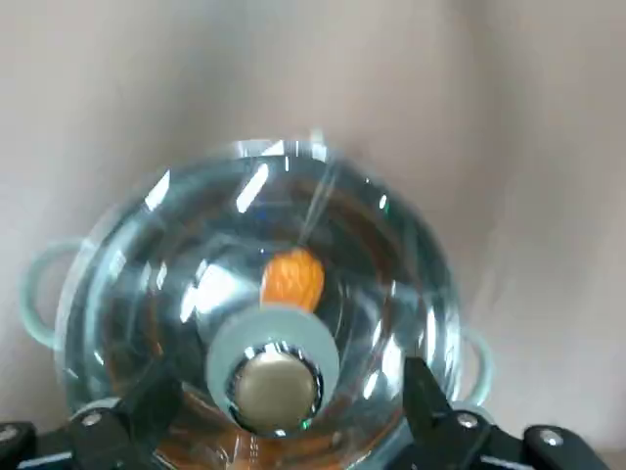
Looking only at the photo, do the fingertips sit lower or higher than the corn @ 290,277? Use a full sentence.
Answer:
In the photo, the fingertips appear lower than the corn @ 290,277.
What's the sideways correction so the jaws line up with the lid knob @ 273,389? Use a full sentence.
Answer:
Centering the tool tip on the lid knob @ 273,389 calls for a sideways translation of 1.1 cm left.
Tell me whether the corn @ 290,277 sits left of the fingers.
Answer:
Yes.
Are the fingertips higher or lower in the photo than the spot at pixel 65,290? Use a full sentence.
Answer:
The fingertips are lower in the photo.
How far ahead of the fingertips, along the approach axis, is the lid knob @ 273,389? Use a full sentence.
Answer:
The axial distance from the jaws to the lid knob @ 273,389 is 1.2 cm.
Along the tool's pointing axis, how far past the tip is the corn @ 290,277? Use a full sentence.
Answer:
The remaining forward travel before the fingers are even with the corn @ 290,277 is 12.0 cm.
